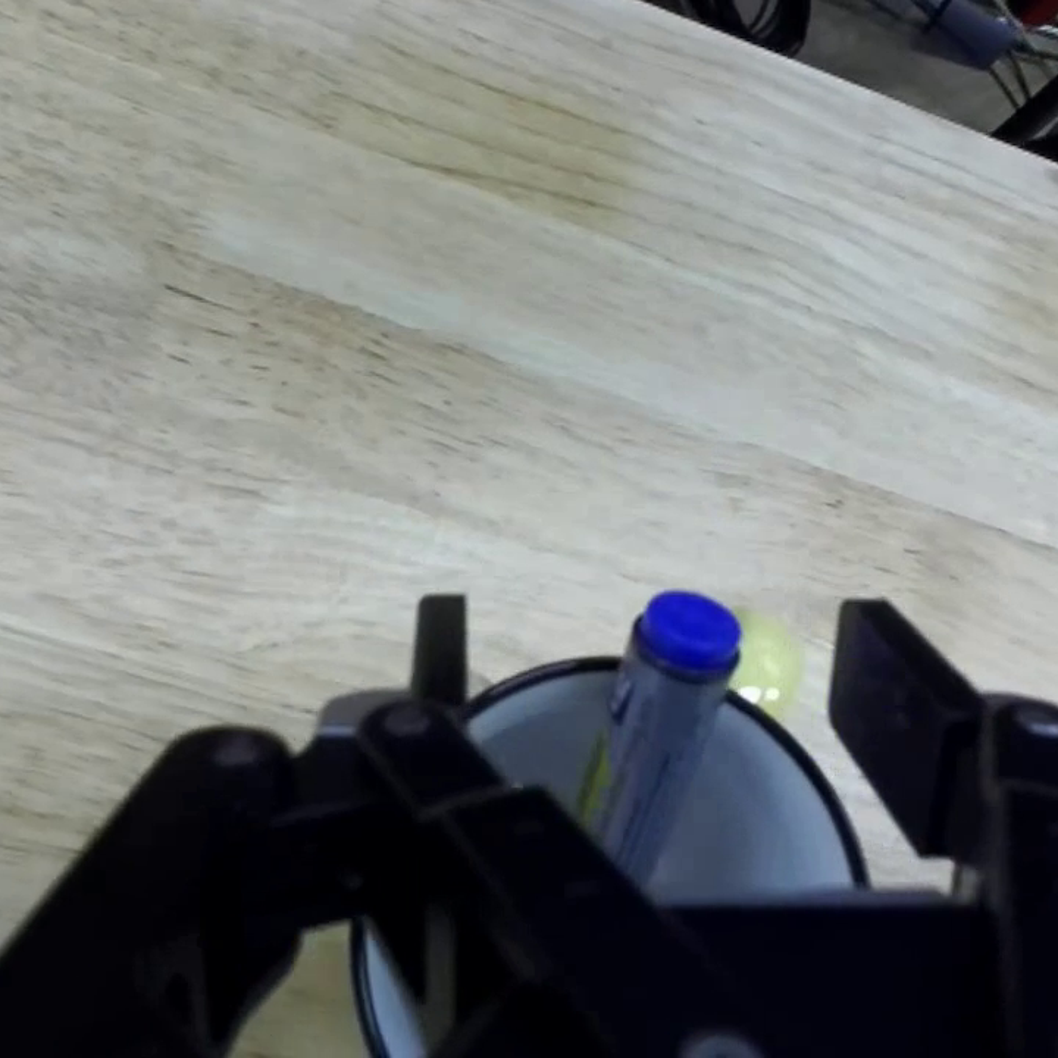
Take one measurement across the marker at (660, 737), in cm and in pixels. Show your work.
Real size ≈ 1.6 cm
Opposite edges: (612, 721), (702, 751)
Apparent size = √((702 - 612)² + (751 - 721)²) = 95 px
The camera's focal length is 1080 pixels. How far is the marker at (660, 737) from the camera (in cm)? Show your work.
Depth = focal length × real size / apparent size = 1080 × 1.6 / 95 = 18.2 cm
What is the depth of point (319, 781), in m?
0.120
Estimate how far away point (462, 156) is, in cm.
32.1
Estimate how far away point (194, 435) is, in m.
0.283
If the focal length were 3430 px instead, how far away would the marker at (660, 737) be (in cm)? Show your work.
Depth = focal length × real size / apparent size = 3430 × 1.6 / 95 = 57.8 cm
